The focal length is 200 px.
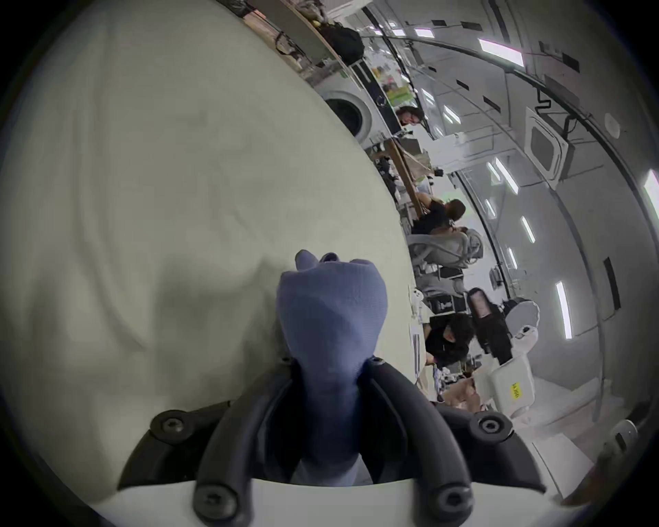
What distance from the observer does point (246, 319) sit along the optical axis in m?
0.157

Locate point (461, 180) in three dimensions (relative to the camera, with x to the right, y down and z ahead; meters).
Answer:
(4.885, -3.099, 5.746)

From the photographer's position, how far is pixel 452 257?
1.380 meters

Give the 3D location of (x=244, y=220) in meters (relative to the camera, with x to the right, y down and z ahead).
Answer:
(-0.087, -0.045, 0.183)

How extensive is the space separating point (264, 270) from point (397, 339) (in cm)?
46.7

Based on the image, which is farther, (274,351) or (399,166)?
(399,166)

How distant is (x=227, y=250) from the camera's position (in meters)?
0.159

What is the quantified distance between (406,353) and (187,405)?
0.628 metres

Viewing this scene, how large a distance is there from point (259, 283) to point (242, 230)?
56mm

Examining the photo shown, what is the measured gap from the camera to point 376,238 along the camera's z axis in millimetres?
566

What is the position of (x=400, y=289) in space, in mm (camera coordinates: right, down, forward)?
(252, 91, 671)

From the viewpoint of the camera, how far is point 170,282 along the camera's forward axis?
0.357 ft

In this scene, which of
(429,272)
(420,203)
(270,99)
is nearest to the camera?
(270,99)

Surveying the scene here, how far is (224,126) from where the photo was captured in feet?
0.579

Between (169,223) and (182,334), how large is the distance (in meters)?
0.083

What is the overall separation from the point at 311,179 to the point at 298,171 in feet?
0.121

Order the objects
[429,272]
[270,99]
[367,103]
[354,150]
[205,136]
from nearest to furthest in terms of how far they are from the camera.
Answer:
[205,136]
[270,99]
[354,150]
[367,103]
[429,272]

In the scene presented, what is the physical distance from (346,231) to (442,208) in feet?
5.680

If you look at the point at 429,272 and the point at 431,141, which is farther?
the point at 431,141

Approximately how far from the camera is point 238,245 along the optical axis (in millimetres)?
171

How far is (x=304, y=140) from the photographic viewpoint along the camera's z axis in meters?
0.352

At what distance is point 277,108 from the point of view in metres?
0.293

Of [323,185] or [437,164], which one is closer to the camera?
[323,185]
